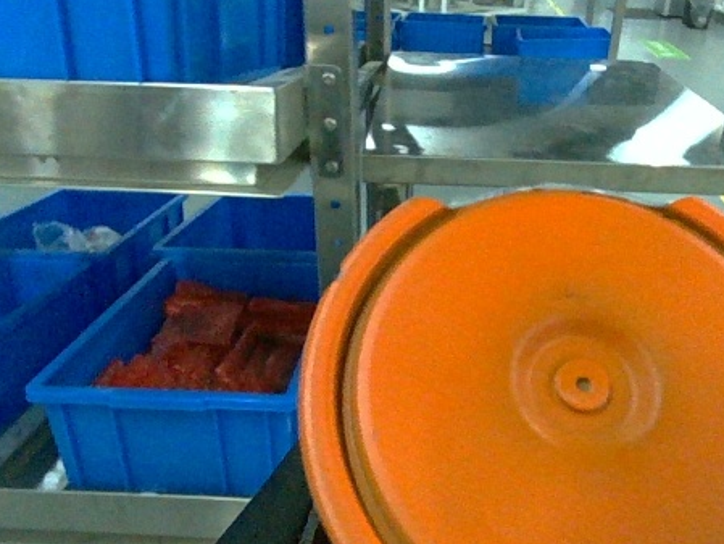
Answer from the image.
How much more distant than the spot at pixel (570, 239) is the spot at pixel (16, 259) in cm? Number only.
118.8
How much more distant than the spot at pixel (270, 121) is the spot at pixel (615, 147) in cm? Number only.
25.3
How much more distant than the spot at pixel (70, 46) is the spot at pixel (421, 162) in cm? Number only.
22.1
